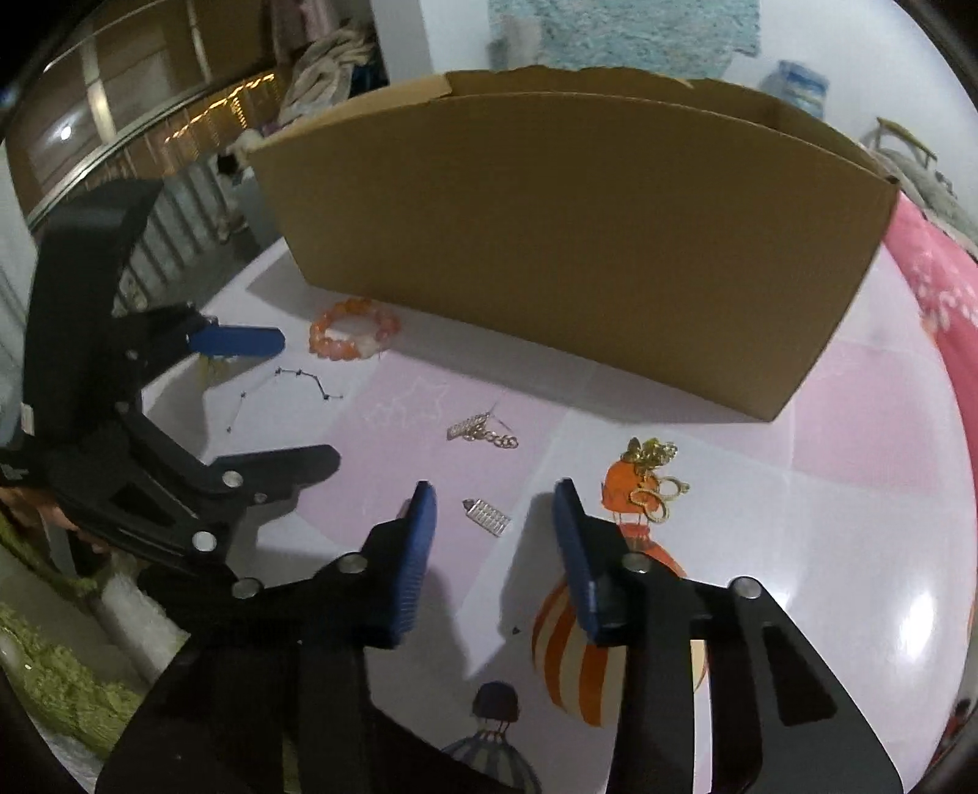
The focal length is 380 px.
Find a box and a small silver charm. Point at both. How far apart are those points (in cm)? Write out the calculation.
Box: pixel (581, 257), depth ≈ 12.1 cm
Small silver charm: pixel (486, 518), depth ≈ 12.8 cm
Offset in the image plane ≈ 9.7 cm
Depth offset = 12.8 − 12.1 = 0.7 cm
Distance = √(offset in the image plane² + depth offset²) = √(9.7² + 0.7²) = 9.7 cm
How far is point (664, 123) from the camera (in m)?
0.07
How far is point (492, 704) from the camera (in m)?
0.09
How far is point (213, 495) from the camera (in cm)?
9.3
